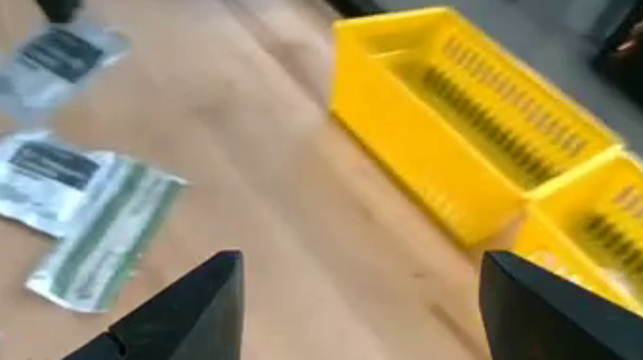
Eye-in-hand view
In this wrist camera shot, should the yellow plastic bin at x=464, y=149 be moved to the right or to the left to line up with the gripper?

left

is the green-white strip packet at x=82, y=271 sitting to the left of the fingers?

yes

Which lateral direction should the end effector move to get clear of the small white packet at x=54, y=63?

right

with the small white packet at x=54, y=63 as reference, is the green-white strip packet at x=82, y=271 up or down in the image

down

